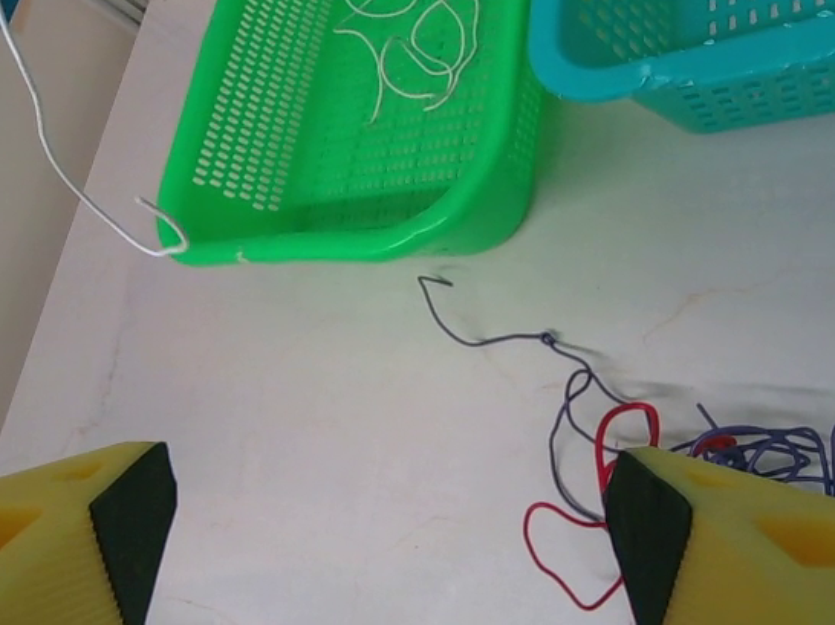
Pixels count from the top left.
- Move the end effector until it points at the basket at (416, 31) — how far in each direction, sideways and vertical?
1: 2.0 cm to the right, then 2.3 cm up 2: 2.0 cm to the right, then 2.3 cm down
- 1: 2.0 cm to the right, then 2.3 cm up
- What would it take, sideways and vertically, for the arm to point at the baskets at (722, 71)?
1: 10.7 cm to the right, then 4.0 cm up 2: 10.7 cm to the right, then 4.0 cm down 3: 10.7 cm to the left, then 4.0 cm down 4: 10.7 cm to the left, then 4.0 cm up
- 1: 10.7 cm to the right, then 4.0 cm up
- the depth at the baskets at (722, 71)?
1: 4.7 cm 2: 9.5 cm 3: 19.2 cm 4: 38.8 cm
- 3: 19.2 cm
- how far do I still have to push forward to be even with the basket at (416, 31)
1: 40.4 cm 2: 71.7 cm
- 1: 40.4 cm
